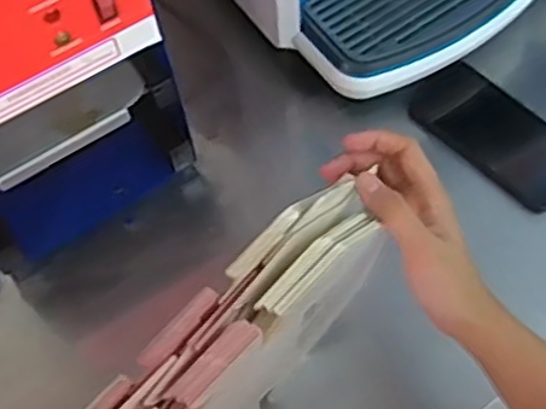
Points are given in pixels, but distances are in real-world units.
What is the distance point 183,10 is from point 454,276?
532 millimetres

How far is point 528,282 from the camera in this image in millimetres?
682

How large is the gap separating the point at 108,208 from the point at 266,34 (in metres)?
0.23

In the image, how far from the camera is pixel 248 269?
38.7 cm

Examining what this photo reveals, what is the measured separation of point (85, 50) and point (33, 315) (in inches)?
12.11

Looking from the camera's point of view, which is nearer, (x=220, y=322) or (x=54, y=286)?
(x=220, y=322)

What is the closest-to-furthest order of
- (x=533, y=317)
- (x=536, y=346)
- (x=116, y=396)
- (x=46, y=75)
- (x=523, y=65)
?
(x=116, y=396) → (x=536, y=346) → (x=46, y=75) → (x=533, y=317) → (x=523, y=65)

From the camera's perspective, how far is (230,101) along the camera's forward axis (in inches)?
36.64

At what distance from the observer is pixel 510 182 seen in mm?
704

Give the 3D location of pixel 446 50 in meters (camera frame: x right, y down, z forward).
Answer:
(0.162, -0.144, 0.704)

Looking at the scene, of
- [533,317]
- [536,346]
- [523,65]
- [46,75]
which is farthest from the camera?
[523,65]

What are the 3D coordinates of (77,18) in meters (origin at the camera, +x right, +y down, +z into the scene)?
(-0.124, -0.118, 0.489)

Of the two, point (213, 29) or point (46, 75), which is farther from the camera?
point (213, 29)

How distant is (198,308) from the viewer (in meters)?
0.38

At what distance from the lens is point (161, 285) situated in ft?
2.42

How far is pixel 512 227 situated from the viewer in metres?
0.70

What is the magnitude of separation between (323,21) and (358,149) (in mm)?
250

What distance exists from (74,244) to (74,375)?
0.12 metres

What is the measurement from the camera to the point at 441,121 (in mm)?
744

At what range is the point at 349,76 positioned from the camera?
0.69 meters

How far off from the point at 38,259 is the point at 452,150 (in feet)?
1.33

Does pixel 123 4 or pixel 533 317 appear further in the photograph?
pixel 533 317

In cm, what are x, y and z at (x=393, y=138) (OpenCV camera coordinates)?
(7.6, -4.2, 47.6)
